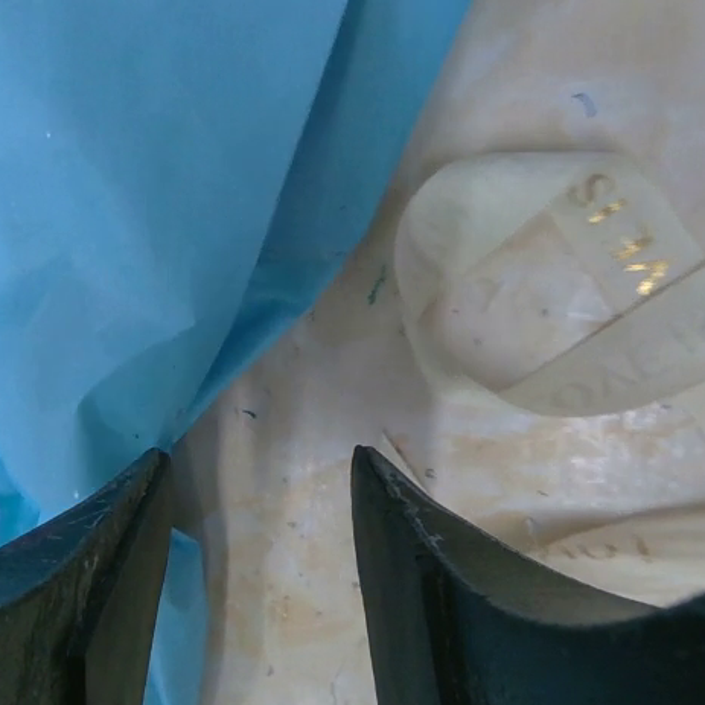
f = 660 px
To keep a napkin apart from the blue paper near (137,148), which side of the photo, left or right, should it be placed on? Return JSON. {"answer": "right"}
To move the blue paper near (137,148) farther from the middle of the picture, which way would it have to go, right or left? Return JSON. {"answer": "left"}
